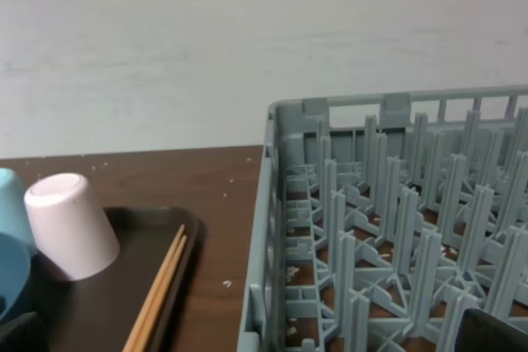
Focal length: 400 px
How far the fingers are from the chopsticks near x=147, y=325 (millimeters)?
242 mm.
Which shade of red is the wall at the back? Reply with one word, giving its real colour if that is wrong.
White
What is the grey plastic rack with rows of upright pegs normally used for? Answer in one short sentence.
It is normally used to hold dishes upright while they are washed or dried.
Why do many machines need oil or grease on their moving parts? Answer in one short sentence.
Oil or grease reduces friction and wear between the moving parts.
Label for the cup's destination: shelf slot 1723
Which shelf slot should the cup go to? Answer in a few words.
Shelf slot 1723
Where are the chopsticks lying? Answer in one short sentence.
The chopsticks are lying on the dark tray, to the right of the pink cup.
